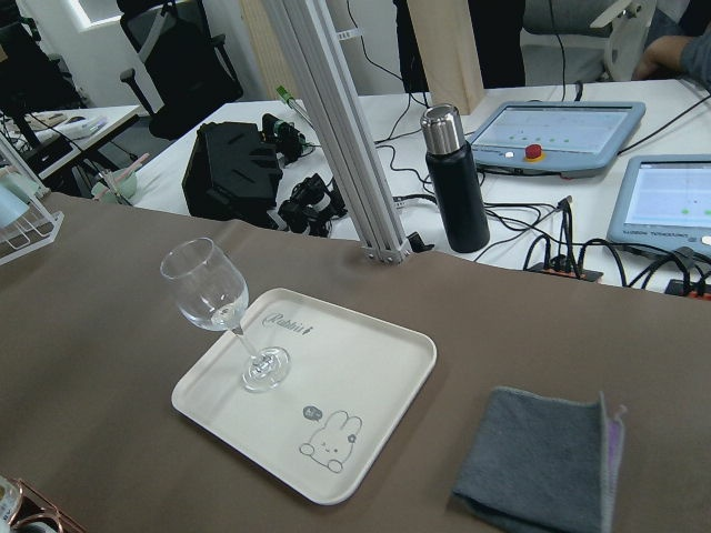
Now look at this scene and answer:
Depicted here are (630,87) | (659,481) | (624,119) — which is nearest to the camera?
(659,481)

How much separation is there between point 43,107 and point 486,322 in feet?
6.955

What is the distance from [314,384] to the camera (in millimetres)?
620

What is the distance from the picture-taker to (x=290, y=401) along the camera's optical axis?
613mm

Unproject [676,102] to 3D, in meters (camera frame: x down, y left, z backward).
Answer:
(-0.311, -0.611, -0.980)

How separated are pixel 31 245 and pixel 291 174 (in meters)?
0.628

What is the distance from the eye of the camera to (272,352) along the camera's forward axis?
26.74 inches

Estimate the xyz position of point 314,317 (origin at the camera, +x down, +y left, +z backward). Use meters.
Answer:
(0.072, 0.058, -0.708)

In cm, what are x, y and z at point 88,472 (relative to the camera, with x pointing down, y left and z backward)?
(25.7, 33.2, -63.3)

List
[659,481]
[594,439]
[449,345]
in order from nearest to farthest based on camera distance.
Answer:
[659,481]
[594,439]
[449,345]

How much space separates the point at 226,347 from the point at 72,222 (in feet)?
2.483

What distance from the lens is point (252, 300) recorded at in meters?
0.785

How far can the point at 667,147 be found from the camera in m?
0.890

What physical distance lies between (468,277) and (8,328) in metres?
0.860

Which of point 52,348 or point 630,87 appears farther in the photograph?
point 630,87

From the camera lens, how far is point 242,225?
37.47 inches

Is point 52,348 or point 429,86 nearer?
point 52,348

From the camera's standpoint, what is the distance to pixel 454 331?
611 mm

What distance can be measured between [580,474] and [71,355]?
761mm

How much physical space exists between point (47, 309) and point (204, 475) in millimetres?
592

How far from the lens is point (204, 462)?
589mm

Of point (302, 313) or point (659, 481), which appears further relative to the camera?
point (302, 313)

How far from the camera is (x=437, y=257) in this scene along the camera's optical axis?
2.347ft
